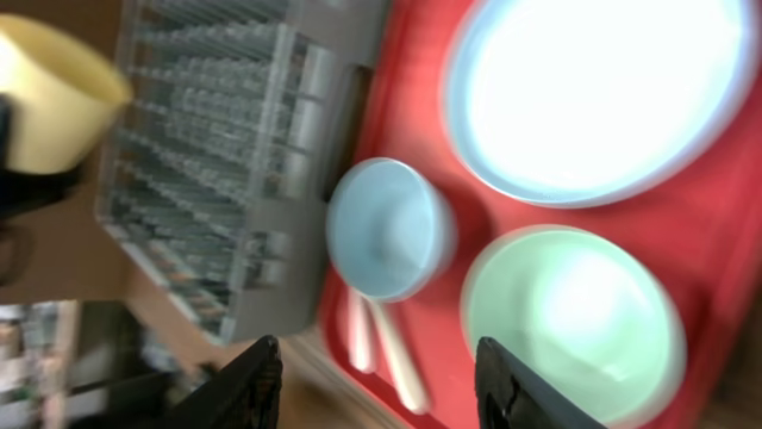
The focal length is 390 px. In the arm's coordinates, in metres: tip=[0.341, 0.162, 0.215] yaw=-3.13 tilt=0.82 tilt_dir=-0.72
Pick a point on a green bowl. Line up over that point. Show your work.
Green bowl: at (564, 298)
Spot straight below the gripper: (575, 285)
Offset right in the image ≈ -0.007 m
Offset up in the image ≈ -0.010 m
Image right, in the arm's axes = (cos(yaw), sin(yaw)) = (cos(-3.13), sin(-3.13)) = (-1.000, -0.012)
Image up, in the arm's axes = (-sin(yaw), cos(yaw)) = (0.012, -1.000)
Move = offset right × image right + offset up × image up = -0.007 × (-1.000, -0.012) + (-0.010) × (0.012, -1.000) = (0.007, 0.010) m
New position = tip + move = (0.341, 0.162) + (0.007, 0.010) = (0.348, 0.172) m
Length of the move = √(0.007² + 0.010²) = 0.012 m
Lined up before the move (within 0.02 m)? 0.012 < 0.02, so yes
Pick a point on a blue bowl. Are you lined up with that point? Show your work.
Blue bowl: at (389, 216)
Spot straight below the gripper: (575, 285)
Offset right in the image ≈ -0.163 m
Offset up in the image ≈ 0.055 m
Image right, in the arm's axes = (cos(yaw), sin(yaw)) = (cos(-3.13), sin(-3.13)) = (-1.000, -0.012)
Image up, in the arm's axes = (-sin(yaw), cos(yaw)) = (0.012, -1.000)
Move = offset right × image right + offset up × image up = -0.163 × (-1.000, -0.012) + 0.055 × (0.012, -1.000) = (0.164, -0.053) m
New position = tip + move = (0.341, 0.162) + (0.164, -0.053) = (0.505, 0.109) m
Length of the move = √(0.164² + (-0.053)²) = 0.172 m
Lined up (within 0.02 m)? 0.172 ≥ 0.02, so no
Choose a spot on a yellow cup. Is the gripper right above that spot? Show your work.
Yellow cup: at (67, 89)
Spot straight below the gripper: (575, 285)
Offset right in the image ≈ -0.265 m
Offset up in the image ≈ 0.131 m
Image right, in the arm's axes = (cos(yaw), sin(yaw)) = (cos(-3.13), sin(-3.13)) = (-1.000, -0.012)
Image up, in the arm's axes = (-sin(yaw), cos(yaw)) = (0.012, -1.000)
Move = offset right × image right + offset up × image up = -0.265 × (-1.000, -0.012) + 0.131 × (0.012, -1.000) = (0.267, -0.128) m
New position = tip + move = (0.341, 0.162) + (0.267, -0.128) = (0.608, 0.034) m
Length of the move = √(0.267² + (-0.128)²) = 0.296 m
Lined up (within 0.02 m)? 0.296 ≥ 0.02, so no
